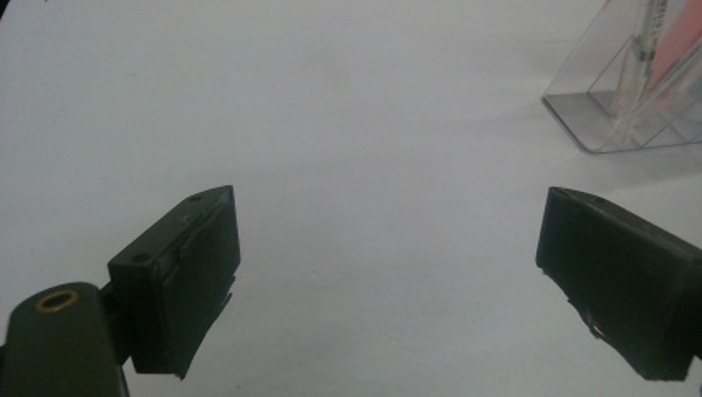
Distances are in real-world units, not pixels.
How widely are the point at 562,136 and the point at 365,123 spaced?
13.1 cm

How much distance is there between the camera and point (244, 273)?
0.15 m

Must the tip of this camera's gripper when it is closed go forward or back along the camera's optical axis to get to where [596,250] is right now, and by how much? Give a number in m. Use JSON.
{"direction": "back", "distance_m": 0.033}

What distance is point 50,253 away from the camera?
0.15 metres

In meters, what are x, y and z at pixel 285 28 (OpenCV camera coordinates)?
(-0.048, -0.126, 0.265)

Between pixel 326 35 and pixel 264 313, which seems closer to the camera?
pixel 264 313

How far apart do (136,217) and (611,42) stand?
0.907 ft

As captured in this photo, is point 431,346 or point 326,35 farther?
point 326,35

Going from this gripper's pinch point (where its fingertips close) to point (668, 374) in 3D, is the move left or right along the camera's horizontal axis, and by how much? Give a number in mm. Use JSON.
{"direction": "right", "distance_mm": 49}

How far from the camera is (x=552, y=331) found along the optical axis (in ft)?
0.51

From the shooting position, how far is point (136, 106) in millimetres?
199

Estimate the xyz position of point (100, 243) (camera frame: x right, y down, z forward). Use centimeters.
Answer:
(-10.6, 1.9, 15.1)

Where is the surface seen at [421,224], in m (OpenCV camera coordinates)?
(0.035, 0.013, 0.179)

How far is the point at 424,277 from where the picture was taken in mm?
162

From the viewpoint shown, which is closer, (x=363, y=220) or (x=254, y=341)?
(x=254, y=341)

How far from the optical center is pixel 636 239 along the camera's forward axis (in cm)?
6.9

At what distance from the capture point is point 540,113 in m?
0.25

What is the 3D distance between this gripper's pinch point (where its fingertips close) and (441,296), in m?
0.07

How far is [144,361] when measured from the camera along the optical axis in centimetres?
6.6

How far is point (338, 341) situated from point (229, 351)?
4.1cm

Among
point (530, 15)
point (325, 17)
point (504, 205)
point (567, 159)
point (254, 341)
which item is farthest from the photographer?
point (530, 15)

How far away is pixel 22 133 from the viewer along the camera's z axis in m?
0.18

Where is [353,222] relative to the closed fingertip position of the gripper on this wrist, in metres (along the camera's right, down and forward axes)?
(-0.009, 0.010, 0.063)

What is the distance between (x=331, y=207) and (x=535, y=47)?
0.801ft

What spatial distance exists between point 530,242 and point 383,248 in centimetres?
7.7

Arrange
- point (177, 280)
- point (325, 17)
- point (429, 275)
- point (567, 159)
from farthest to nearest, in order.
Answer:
point (325, 17) > point (567, 159) > point (429, 275) > point (177, 280)

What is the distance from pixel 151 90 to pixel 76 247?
103 millimetres
